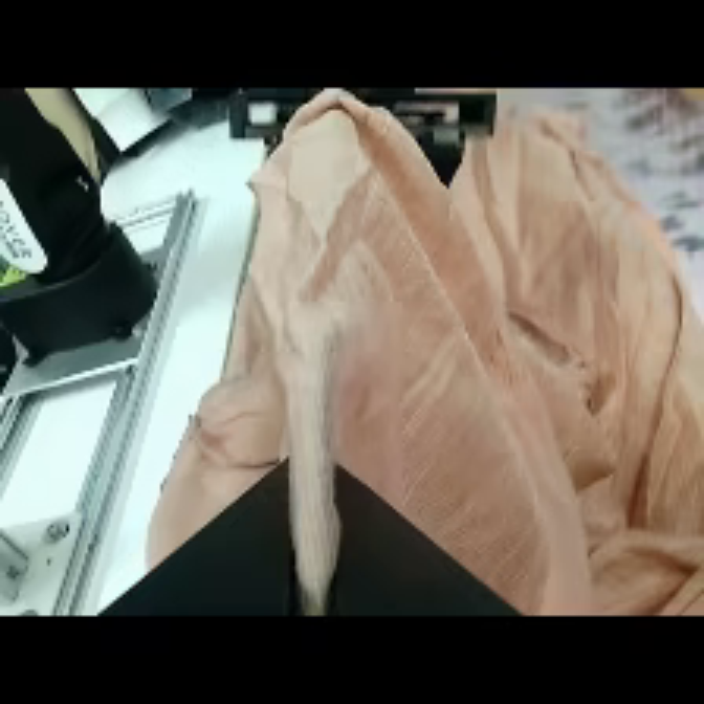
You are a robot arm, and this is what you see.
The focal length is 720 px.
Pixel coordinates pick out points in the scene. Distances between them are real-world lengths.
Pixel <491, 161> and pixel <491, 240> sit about 9.6 cm from each other.
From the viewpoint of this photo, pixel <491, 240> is 56.6 cm away.
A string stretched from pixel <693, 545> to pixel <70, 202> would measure 56.9 cm.
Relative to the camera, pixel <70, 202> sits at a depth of 66.6 cm.
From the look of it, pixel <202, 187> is 91.3 cm from the camera.
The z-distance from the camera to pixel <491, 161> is 62.0 cm.
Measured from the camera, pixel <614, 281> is 48.8 cm away.
